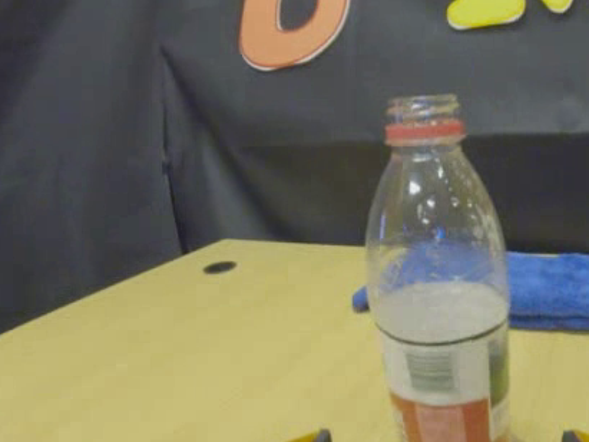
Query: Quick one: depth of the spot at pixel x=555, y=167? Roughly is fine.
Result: 54 centimeters.
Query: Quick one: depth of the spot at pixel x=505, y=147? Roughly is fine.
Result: 59 centimeters.
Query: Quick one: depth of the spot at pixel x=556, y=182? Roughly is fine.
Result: 55 centimeters.
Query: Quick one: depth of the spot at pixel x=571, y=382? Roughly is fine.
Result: 30 centimeters.
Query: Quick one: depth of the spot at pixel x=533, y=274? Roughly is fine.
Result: 45 centimeters.
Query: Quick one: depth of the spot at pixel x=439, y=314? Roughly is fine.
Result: 18 centimeters.
